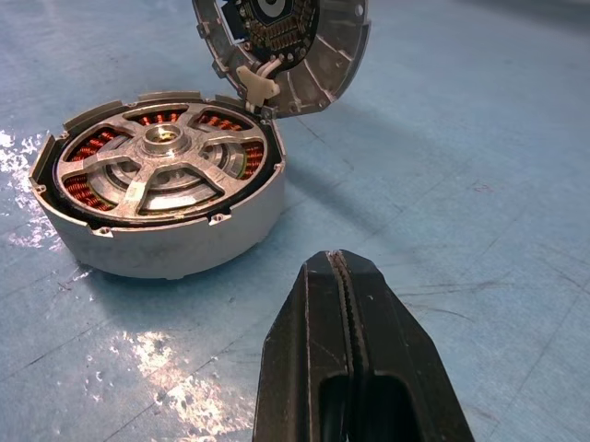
1. Work out how far the motor housing located at 158,197 is from the camera's viewpoint. Answer in m.
~0.134 m
2. What's the depth to the spoked rotor located at 159,168? Answer in m.
~0.142 m
3. Is it more than 0.06 m from the camera to the spot at 188,273? Return a boolean.
true
4. What distance is there between the motor housing located at 158,197 and the spot at 492,120? Answer in m.
~0.227 m
5. Let me know the depth of the spot at 44,284. Answer in m.
~0.140 m
6. I want to know how far the spot at 468,350 is from the camera. Answer in m.
~0.128 m
